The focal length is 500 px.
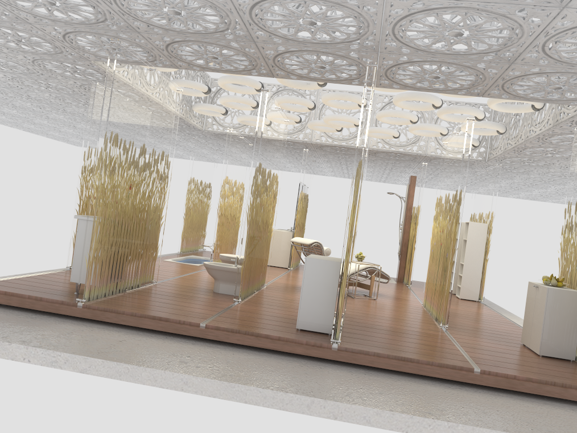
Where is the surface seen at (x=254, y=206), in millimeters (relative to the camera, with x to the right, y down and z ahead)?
(-413, -118, 6153)

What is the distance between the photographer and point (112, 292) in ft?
18.0

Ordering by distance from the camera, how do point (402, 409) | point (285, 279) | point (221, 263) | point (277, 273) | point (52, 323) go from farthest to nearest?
1. point (277, 273)
2. point (285, 279)
3. point (221, 263)
4. point (52, 323)
5. point (402, 409)

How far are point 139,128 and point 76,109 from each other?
597cm

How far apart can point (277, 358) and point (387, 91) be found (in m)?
4.12

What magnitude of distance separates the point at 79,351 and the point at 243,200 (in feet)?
23.3

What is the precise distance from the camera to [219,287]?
21.7ft

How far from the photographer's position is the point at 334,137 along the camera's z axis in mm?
11003

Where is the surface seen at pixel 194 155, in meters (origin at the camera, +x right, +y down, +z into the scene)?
(-2.08, -1.35, 11.20)

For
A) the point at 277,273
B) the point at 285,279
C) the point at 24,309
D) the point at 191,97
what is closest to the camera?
the point at 24,309

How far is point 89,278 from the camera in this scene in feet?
16.3

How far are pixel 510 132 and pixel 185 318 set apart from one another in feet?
22.9

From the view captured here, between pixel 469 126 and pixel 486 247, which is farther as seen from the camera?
pixel 486 247

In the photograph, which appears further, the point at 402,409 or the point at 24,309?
the point at 24,309

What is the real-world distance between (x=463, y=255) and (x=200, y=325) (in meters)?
6.63

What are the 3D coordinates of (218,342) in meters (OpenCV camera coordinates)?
(-0.66, 1.20, 4.80)

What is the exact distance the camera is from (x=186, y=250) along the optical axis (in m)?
11.5

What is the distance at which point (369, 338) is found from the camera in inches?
198

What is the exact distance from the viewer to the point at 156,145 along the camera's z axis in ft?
20.1

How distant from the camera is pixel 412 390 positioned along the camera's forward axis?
4086 mm

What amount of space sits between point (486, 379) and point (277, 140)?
416 cm

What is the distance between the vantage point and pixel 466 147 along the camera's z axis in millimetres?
6371
